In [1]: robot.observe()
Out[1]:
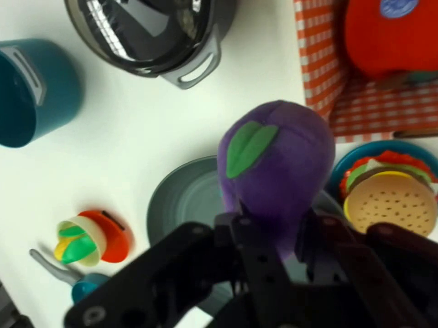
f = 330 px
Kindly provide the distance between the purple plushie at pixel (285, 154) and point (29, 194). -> Straight-line distance, the purple plushie at pixel (285, 154) to point (29, 194): 0.519 metres.
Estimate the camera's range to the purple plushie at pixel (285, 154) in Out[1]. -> The distance from the camera to the purple plushie at pixel (285, 154) in Out[1] is 0.130 metres.
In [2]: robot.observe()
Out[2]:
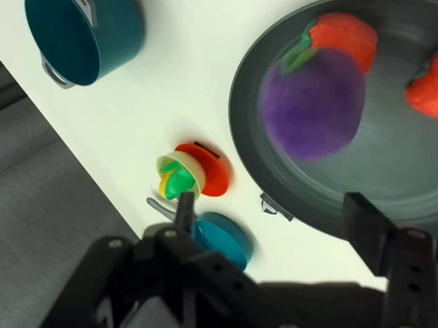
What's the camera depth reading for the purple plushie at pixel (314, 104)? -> The purple plushie at pixel (314, 104) has a depth from the camera of 0.210 metres.
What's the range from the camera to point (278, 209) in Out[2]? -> Measured from the camera, point (278, 209) in Out[2] is 0.454 metres away.
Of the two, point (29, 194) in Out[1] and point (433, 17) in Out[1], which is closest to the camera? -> In the depth comparison of point (29, 194) in Out[1] and point (433, 17) in Out[1], the closer one is point (433, 17) in Out[1].
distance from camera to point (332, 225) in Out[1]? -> The scene depth at point (332, 225) in Out[1] is 0.126 metres.
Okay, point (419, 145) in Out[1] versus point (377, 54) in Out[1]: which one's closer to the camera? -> Of point (419, 145) in Out[1] and point (377, 54) in Out[1], the shallower in depth is point (377, 54) in Out[1].
